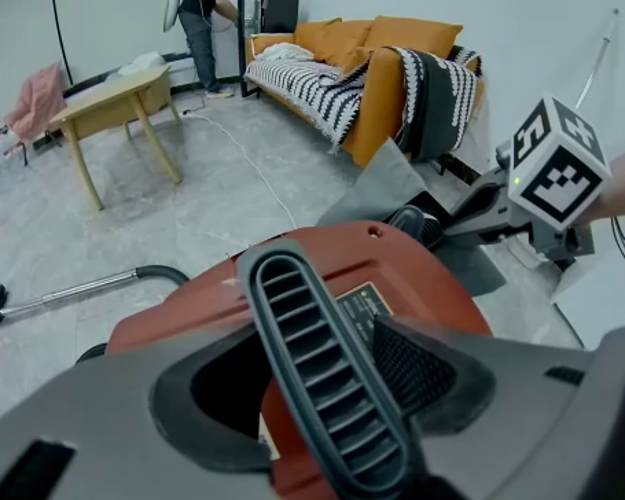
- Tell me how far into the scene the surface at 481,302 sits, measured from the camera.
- 58.0 cm
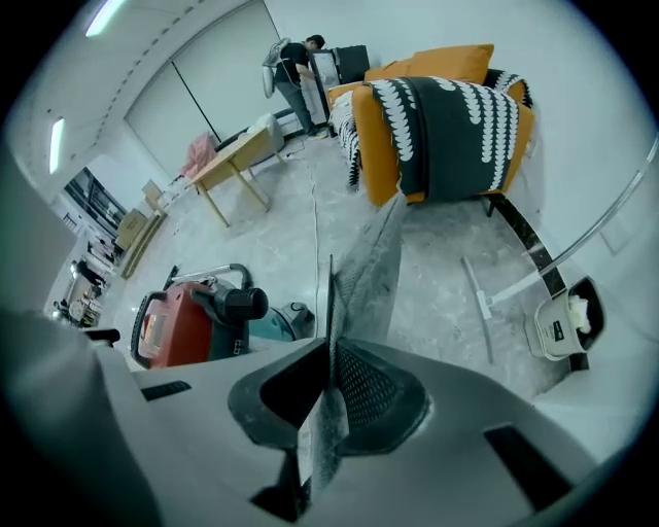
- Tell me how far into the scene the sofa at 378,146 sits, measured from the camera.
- 36.9 cm
